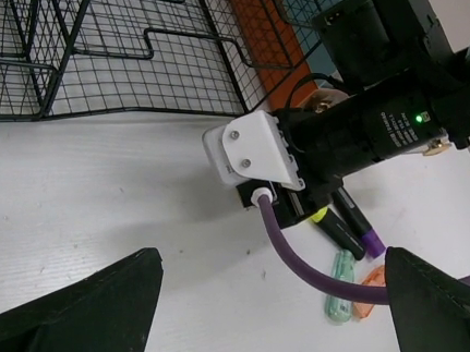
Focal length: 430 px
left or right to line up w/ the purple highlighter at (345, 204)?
Right
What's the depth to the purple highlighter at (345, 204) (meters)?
Around 0.520 meters
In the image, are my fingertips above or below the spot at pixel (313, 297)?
Above
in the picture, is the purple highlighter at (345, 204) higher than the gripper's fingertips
Yes
